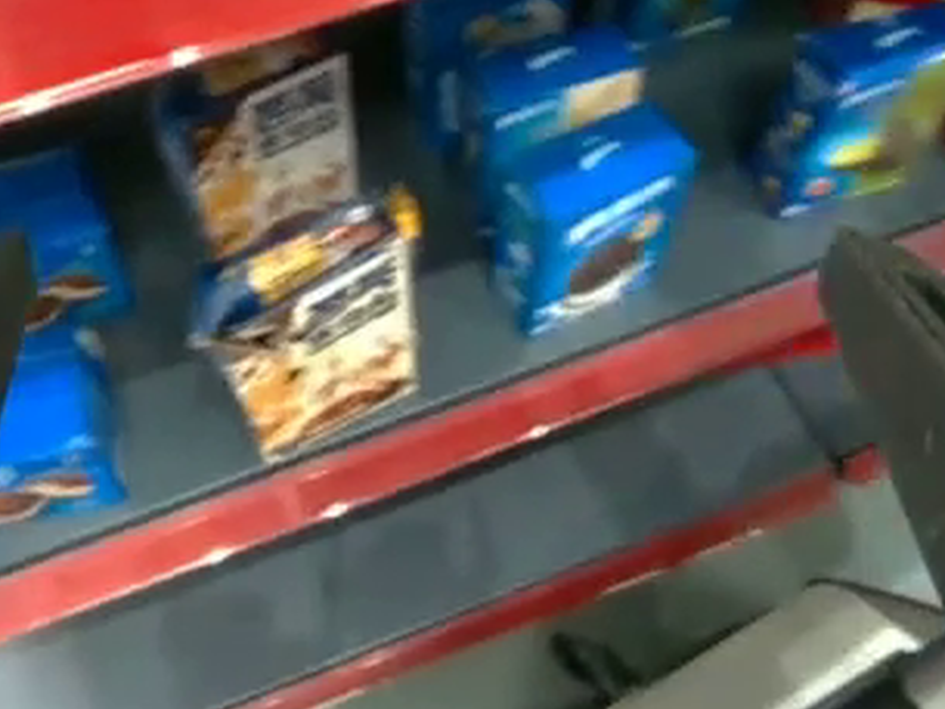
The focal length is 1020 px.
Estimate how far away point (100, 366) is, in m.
0.590
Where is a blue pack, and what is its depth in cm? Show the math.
Position in the image: (590, 193)
Edge pixels: (493, 259), (690, 174)
Size in the image = sqrt((690 - 493)^2 + (259 - 174)^2) = 215 px
Real size: about 12.0 cm
Depth = focal length * real size / size in the image = 1020 * 12.0 / 215 = 56.9 cm
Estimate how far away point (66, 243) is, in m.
0.591
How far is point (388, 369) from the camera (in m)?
0.583
